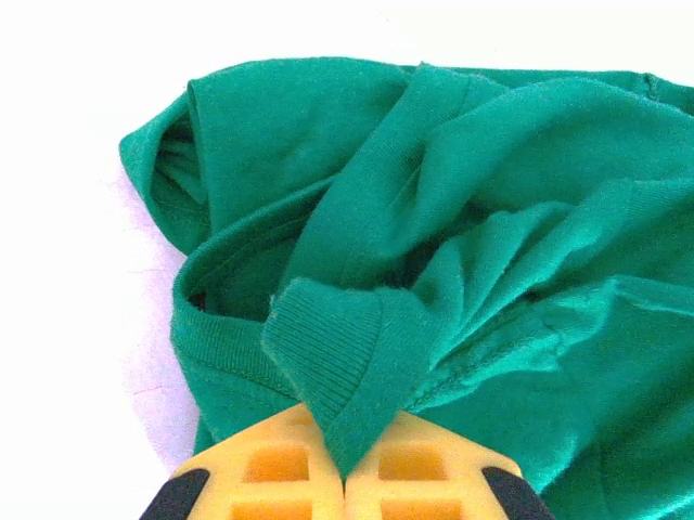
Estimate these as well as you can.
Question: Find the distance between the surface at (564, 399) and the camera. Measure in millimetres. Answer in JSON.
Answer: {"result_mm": 119}

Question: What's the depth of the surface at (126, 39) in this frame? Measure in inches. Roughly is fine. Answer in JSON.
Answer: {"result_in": 6}

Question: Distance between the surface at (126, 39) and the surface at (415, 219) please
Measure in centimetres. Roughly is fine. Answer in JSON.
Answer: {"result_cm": 12}

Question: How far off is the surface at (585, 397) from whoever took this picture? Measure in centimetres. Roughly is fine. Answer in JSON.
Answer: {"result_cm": 12}

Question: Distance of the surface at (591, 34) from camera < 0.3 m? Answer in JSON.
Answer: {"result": true}

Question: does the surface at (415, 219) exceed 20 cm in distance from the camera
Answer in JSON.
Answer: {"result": false}

